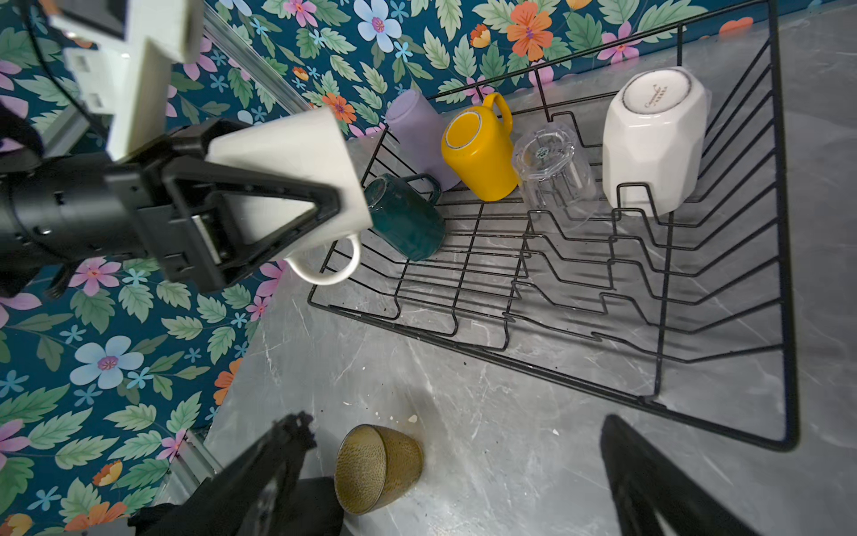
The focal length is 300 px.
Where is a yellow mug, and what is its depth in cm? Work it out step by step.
Pixel: (477, 146)
Endpoints: (463, 111), (513, 190)
Span in pixels = sqrt((513 - 463)**2 + (190 - 111)**2) = 93 px
Real span ~ 11.4 cm
Depth = focal length * real span / span in pixels = 300 * 11.4 / 93 = 36.8 cm
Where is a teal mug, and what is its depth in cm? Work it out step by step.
Pixel: (409, 222)
Endpoints: (401, 177), (410, 259)
Span in pixels = sqrt((410 - 401)**2 + (259 - 177)**2) = 82 px
Real span ~ 11.2 cm
Depth = focal length * real span / span in pixels = 300 * 11.2 / 82 = 41.0 cm
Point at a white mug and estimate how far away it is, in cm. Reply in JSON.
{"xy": [659, 108], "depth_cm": 23.2}
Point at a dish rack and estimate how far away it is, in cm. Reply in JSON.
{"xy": [638, 309], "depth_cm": 30.3}
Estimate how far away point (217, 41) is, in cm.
64.3
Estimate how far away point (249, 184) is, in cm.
15.9
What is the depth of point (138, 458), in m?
0.580
